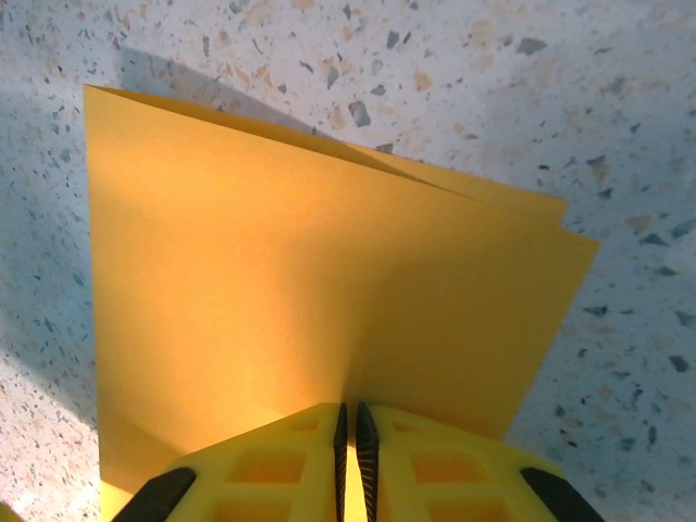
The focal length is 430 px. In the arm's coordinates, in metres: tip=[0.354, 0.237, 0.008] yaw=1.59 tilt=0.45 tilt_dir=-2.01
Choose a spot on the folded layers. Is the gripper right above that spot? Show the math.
Folded layers: pixel (305, 261)
Spot straight below the gripper: (355, 423)
Gap right in the image ~ -0.009 m
Gap up in the image ~ 0.036 m
Image right, in the arm's axes = (cos(yaw), sin(yaw)) = (cos(1.59), sin(1.59)) = (-0.019, 1.000)
Image up, in the arm's axes = (-sin(yaw), cos(yaw)) = (-1.000, -0.019)
Move = gap right * image right + gap up * image up = -0.009 * (-0.019, 1.000) + 0.036 * (-1.000, -0.019) = (-0.036, -0.010) m
Goal = tip + move = (0.354, 0.237) + (-0.036, -0.010) = (0.318, 0.227) m
Length of the move = sqrt((-0.036)**2 + (-0.010)**2) = 0.037 m
Lined up (within 0.02 m)? 0.037 >= 0.02, so no
